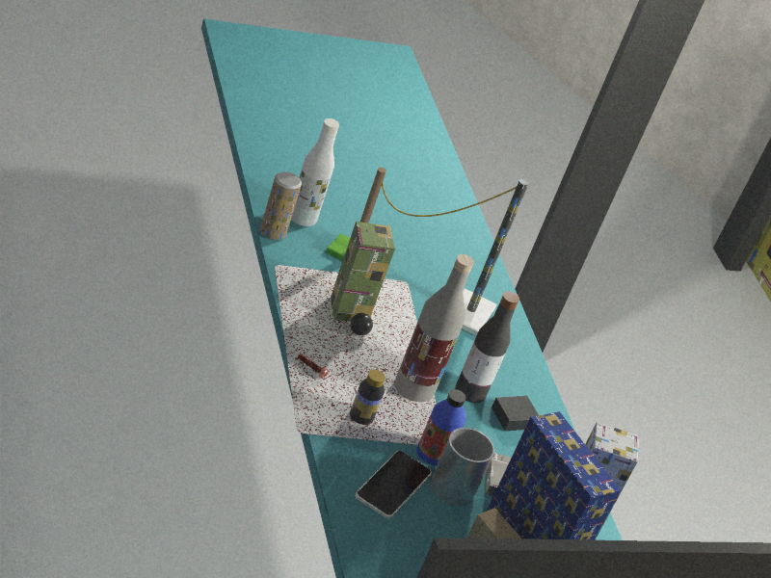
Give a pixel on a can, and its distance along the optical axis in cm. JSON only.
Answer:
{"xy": [280, 205], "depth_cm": 291.8}

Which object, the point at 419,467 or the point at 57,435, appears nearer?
the point at 419,467

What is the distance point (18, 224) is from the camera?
4227mm

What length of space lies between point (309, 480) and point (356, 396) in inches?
47.35

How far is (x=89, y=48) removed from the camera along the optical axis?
198.10 inches

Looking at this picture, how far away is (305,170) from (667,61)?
1211mm

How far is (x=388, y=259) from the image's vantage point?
9.051ft

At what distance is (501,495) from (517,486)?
0.161 ft

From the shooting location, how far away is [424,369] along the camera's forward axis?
2.67 meters

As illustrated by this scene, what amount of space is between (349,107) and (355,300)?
2.506 feet

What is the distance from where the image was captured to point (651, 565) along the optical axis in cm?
211.1

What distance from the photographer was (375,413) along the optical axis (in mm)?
2632

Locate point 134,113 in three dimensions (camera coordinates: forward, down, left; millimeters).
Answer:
(4813, -558, 797)

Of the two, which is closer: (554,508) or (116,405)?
(554,508)

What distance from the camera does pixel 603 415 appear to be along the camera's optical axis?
4.30 metres

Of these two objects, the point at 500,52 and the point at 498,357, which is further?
the point at 500,52

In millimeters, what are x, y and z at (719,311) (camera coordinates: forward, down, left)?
(4875, 73, -1073)

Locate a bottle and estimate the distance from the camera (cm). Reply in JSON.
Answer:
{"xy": [315, 176], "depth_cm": 296.6}

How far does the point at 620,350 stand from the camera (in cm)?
456.4
